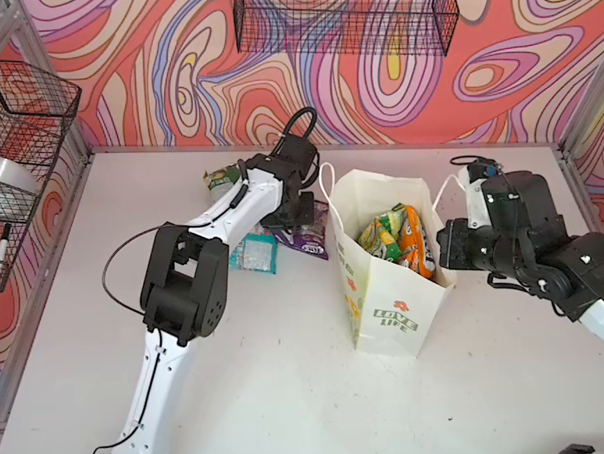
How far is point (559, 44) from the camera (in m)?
1.073
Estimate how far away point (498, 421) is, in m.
0.835
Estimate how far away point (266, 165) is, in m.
0.786
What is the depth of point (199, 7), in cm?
100.7
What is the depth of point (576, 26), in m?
1.049
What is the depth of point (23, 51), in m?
1.026
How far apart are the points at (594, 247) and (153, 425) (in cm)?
54.7
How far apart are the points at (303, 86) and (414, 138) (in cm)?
31.7
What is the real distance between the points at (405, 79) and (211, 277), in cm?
73.1
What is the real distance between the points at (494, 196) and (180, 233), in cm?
37.1
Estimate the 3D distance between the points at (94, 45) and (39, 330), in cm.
57.6
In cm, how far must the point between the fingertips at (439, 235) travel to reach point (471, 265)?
10.5
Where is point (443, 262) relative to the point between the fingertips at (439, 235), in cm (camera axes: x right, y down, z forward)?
-2.0, 2.8, -10.2
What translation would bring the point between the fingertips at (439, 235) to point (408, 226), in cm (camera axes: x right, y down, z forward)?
-2.4, -0.8, 10.7
